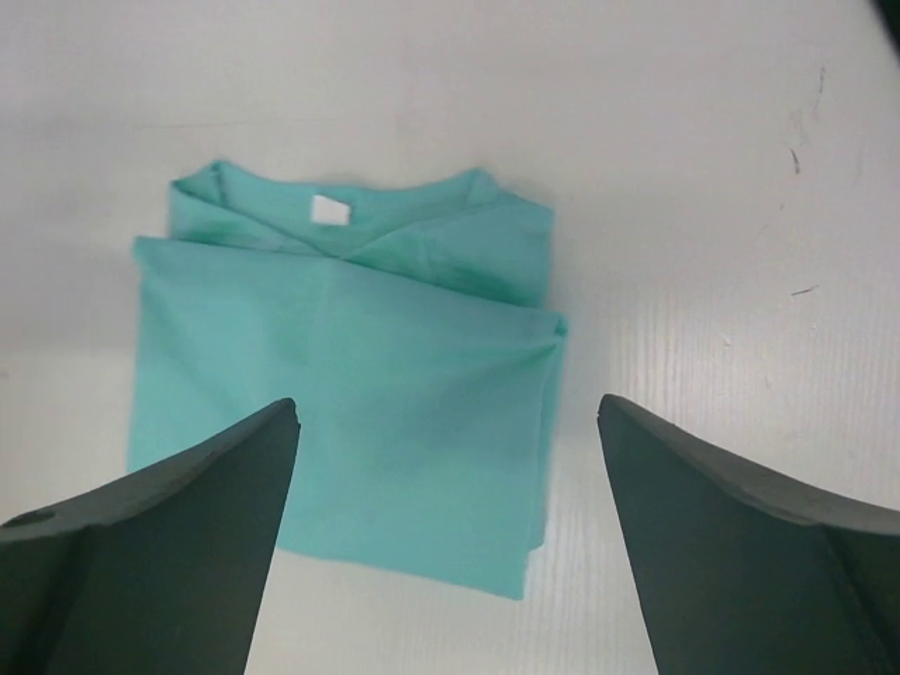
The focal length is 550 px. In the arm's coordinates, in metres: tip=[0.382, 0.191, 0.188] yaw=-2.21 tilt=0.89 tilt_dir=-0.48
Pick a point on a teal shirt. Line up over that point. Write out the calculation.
Teal shirt: pixel (353, 381)
Where the gripper would land: (505, 374)
Error right in the image ≈ -0.090 m
Error up in the image ≈ -0.006 m
Image right, in the arm's axes = (cos(yaw), sin(yaw)) = (cos(-2.21), sin(-2.21)) = (-0.597, -0.803)
Image up, in the arm's axes = (-sin(yaw), cos(yaw)) = (0.803, -0.597)
Move = error right × image right + error up × image up = -0.090 × (-0.597, -0.803) + (-0.006) × (0.803, -0.597) = (0.049, 0.076) m
New position = tip + move = (0.382, 0.191) + (0.049, 0.076) = (0.431, 0.267) m
Distance to move = √(0.049² + 0.076²) = 0.090 m
Lined up to begin with (within 0.02 m)? 0.090 ≥ 0.02, so no
